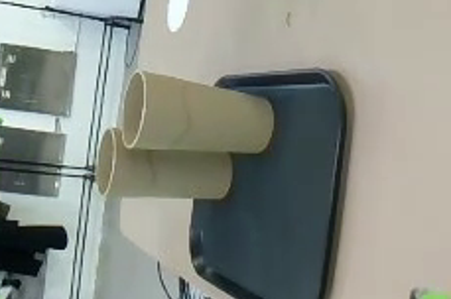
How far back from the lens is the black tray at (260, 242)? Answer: 78.6 cm
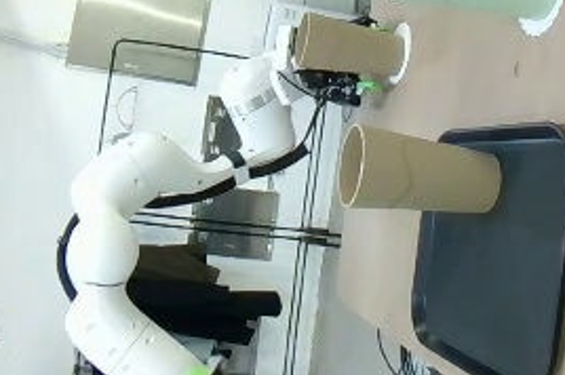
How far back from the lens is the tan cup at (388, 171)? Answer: 74.2 cm
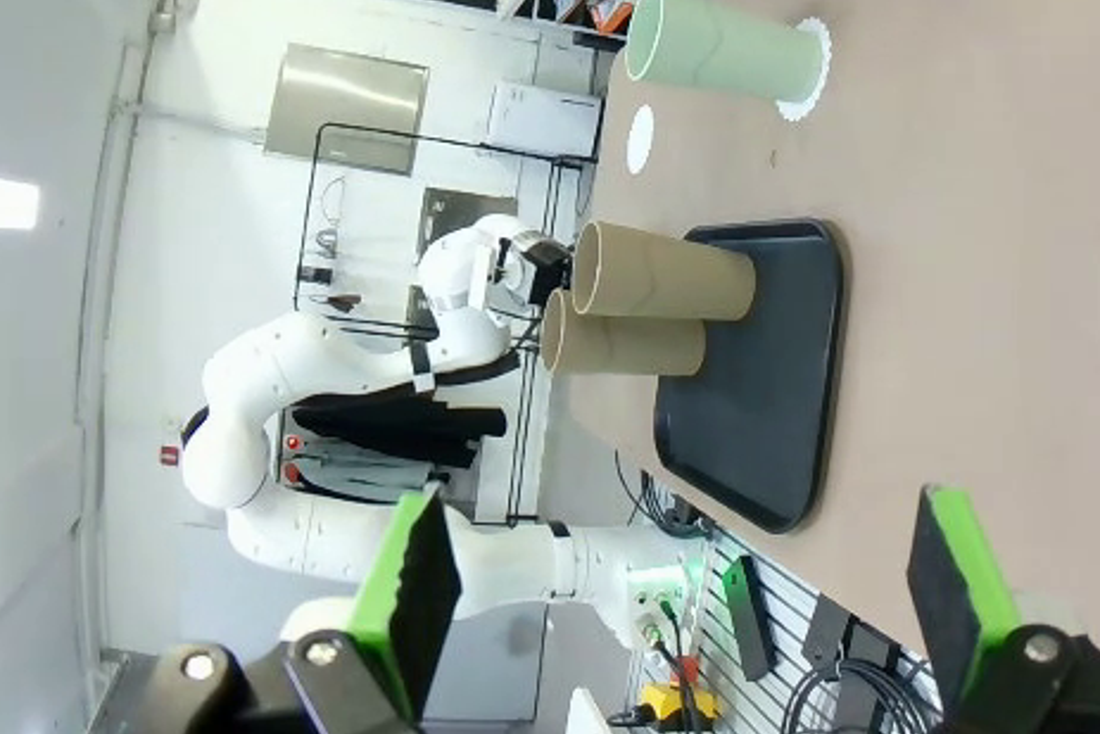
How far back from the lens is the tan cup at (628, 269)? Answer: 74.0 cm
